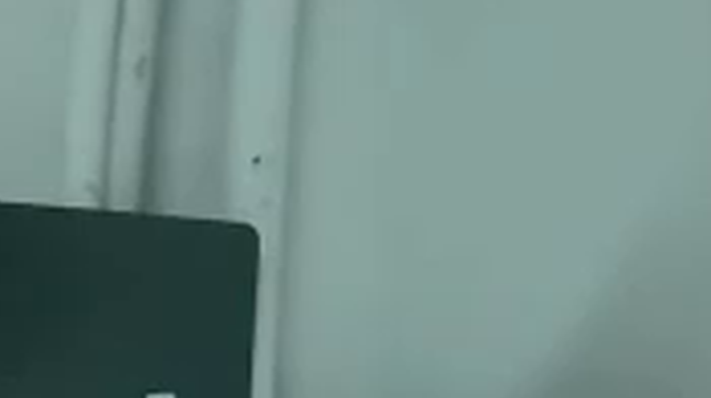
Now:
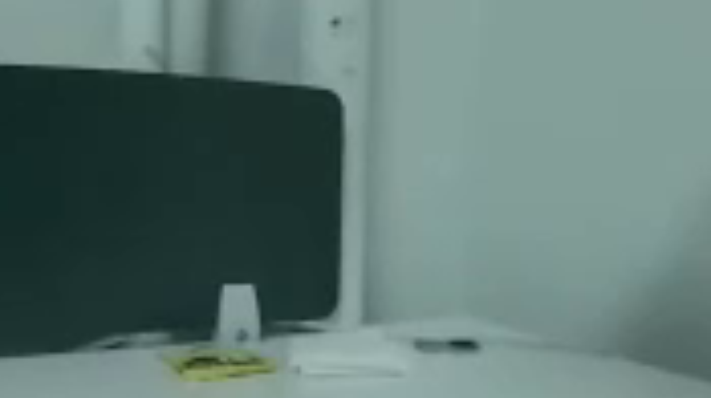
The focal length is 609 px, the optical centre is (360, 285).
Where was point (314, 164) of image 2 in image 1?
[233, 290]
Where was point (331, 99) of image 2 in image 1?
[250, 232]
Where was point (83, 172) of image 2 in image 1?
[28, 295]
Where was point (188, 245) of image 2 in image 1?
[118, 358]
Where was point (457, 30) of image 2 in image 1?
[368, 157]
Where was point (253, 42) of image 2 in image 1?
[183, 172]
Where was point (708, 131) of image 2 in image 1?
[576, 269]
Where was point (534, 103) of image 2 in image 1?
[432, 230]
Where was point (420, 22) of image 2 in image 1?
[335, 150]
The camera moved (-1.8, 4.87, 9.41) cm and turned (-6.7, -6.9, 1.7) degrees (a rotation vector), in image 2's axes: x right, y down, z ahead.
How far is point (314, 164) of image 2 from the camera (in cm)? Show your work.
Same point in image 1: (233, 290)
Lens distortion: small
With the camera's turn undone = (233, 290) rotated by (6.7, 6.9, -1.7) degrees = (307, 222)
Disparity in y = 222 - 164 = 58 px
Pixels from centre = 222 - 285 = -63 px
Depth = (focal length * move down - pixels from centre * move ahead) / disparity = (609 * 4.87 - (-63) * 9.41) / 58 = (2965.83 - (-592.83)) / 58 = 3558.66 / 58 = 61.4 cm
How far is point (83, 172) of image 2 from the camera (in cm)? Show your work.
Same point in image 1: (28, 295)
Lens distortion: too large to triangulate
Estimated depth: about 50.1 cm
